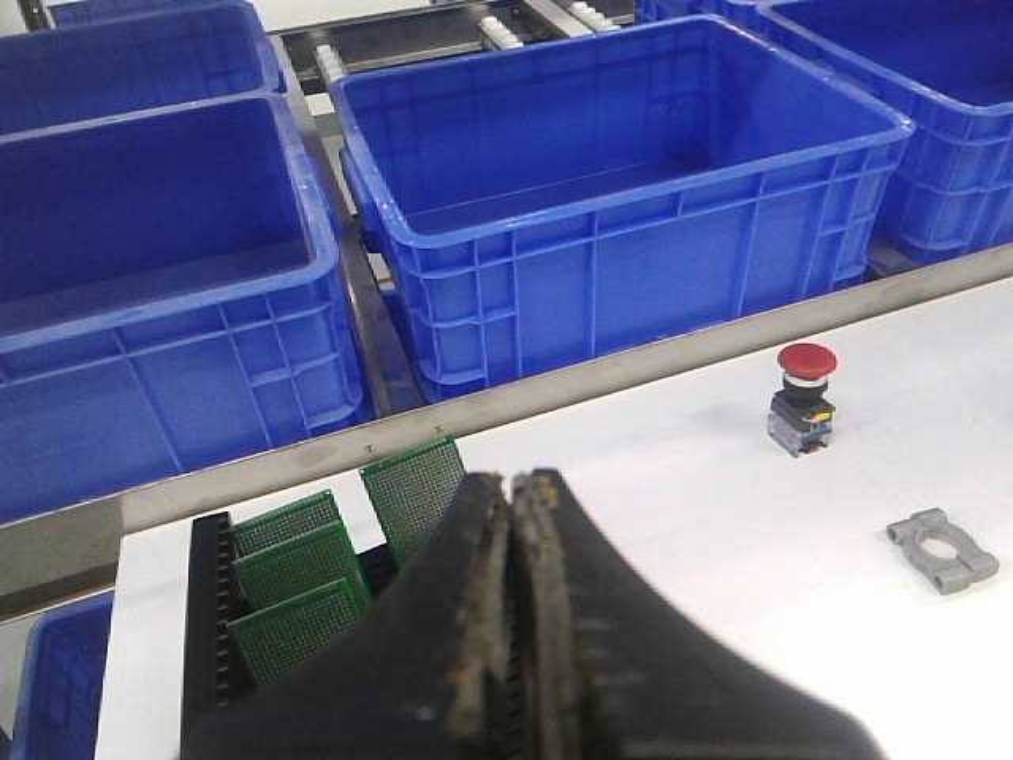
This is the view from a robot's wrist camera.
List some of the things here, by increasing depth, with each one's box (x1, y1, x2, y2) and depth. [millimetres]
gray metal bracket: [886, 508, 999, 595]; 460 mm
blue plastic bin: [0, 98, 369, 522]; 582 mm
blue plastic bin: [331, 17, 910, 401]; 847 mm
blue plastic bin: [0, 3, 282, 139]; 902 mm
blue plastic bin: [760, 0, 1013, 264]; 970 mm

